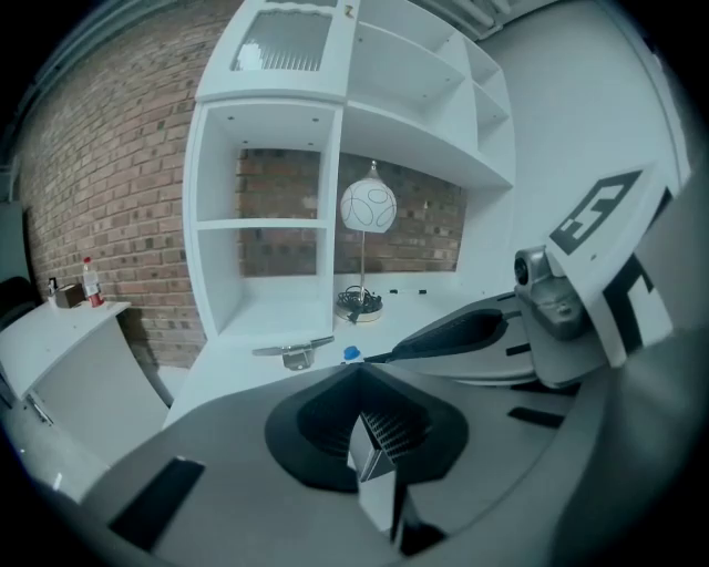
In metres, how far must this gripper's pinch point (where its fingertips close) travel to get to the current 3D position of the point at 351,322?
0.319

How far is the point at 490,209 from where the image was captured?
58.7 centimetres

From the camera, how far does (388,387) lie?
75 mm

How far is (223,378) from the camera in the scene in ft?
0.731

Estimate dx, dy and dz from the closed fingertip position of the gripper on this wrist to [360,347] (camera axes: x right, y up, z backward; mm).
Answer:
(-1, -93, -245)

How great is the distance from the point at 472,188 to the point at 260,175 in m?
0.894

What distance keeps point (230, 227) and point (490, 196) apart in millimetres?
911

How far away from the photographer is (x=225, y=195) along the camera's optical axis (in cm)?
33.4

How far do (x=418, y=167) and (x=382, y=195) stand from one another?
37.5 centimetres

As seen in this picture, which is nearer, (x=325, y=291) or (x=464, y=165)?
(x=325, y=291)

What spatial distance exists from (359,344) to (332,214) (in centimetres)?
28.3

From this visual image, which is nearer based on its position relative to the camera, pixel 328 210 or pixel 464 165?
pixel 328 210

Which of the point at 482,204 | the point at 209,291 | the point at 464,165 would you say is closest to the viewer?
the point at 209,291

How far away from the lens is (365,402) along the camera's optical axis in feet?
0.315

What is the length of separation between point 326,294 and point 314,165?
1.546ft

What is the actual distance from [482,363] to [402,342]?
7.5cm

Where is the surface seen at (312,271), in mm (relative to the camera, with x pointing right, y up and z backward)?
(-172, 35, -635)

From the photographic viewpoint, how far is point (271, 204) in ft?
1.689

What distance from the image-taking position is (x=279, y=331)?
0.359 metres

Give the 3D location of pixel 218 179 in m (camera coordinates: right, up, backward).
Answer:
(-0.318, 0.233, -0.285)

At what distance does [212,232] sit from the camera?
28.8 cm

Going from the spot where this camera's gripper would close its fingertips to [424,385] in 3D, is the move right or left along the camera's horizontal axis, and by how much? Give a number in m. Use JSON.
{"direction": "right", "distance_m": 0.025}

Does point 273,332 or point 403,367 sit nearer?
point 403,367

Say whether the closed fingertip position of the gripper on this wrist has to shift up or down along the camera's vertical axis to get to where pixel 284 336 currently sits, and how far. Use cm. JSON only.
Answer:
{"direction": "down", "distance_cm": 6.9}

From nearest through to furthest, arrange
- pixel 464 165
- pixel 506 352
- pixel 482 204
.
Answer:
1. pixel 506 352
2. pixel 464 165
3. pixel 482 204

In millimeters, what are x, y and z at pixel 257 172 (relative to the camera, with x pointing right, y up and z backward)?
(-339, 371, -462)

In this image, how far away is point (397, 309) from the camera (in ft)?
1.762
